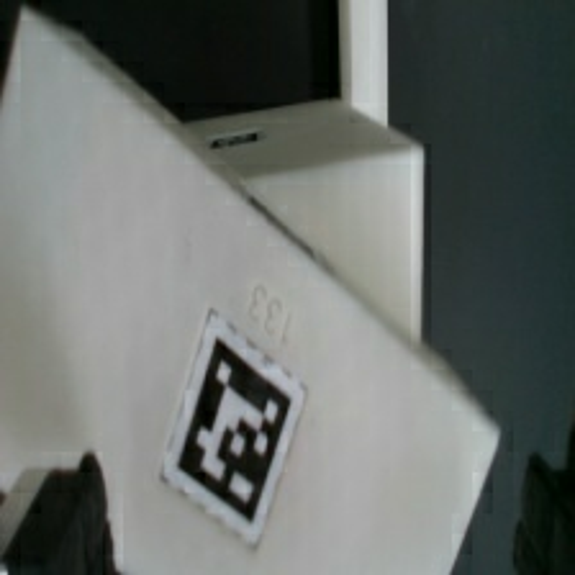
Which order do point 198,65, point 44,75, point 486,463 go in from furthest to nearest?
point 198,65 → point 486,463 → point 44,75

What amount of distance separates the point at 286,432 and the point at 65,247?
54 mm

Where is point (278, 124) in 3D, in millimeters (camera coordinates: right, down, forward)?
(-6, -44, 199)

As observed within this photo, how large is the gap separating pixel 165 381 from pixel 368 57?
16.6 centimetres

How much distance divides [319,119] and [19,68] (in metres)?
0.13

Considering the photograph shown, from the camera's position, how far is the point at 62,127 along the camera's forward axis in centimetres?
8.4

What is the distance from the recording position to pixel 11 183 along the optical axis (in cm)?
8.4

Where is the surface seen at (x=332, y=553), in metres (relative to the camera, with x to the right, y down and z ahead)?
(0.010, 0.039, 0.104)

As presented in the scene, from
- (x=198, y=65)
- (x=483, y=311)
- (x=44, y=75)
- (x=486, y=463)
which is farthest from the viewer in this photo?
(x=483, y=311)

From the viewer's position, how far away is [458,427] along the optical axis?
0.10m

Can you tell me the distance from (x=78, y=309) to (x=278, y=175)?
0.190ft

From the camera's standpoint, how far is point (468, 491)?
0.10m

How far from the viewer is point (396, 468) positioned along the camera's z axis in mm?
102

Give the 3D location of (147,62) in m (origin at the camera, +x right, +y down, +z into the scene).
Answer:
(-0.084, -0.072, 0.238)

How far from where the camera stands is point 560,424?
1.016 feet

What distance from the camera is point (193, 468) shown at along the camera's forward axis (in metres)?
0.10

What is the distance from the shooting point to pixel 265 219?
0.09m

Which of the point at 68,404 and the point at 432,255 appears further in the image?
the point at 432,255

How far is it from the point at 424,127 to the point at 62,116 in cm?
22.4

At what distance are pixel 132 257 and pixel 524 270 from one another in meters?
0.28

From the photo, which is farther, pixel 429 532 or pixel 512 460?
pixel 512 460

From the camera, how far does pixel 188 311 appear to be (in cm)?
9.2

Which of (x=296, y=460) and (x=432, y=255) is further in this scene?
(x=432, y=255)
